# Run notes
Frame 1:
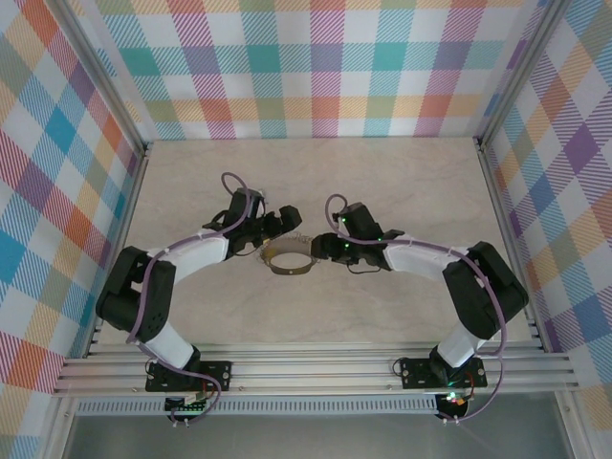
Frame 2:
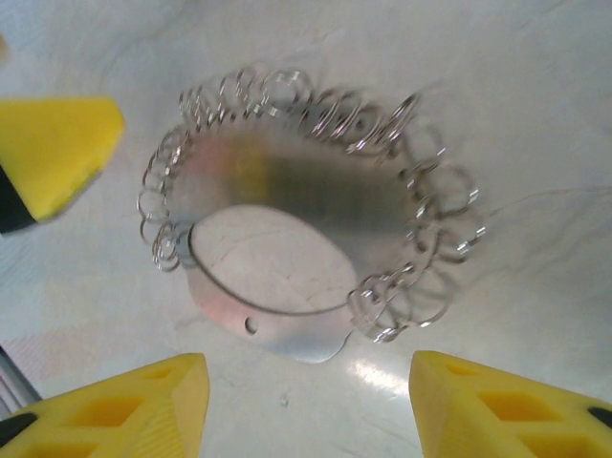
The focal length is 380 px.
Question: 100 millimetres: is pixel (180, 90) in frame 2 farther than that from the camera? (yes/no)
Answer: Yes

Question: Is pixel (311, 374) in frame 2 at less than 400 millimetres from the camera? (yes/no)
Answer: Yes

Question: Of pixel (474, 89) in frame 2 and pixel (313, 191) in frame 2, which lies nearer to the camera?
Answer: Comparing pixel (474, 89) in frame 2 and pixel (313, 191) in frame 2, the smaller distance from the camera belongs to pixel (474, 89) in frame 2.

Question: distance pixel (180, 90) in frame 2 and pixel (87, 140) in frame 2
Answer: distance from pixel (180, 90) in frame 2 to pixel (87, 140) in frame 2 is roughly 76 millimetres

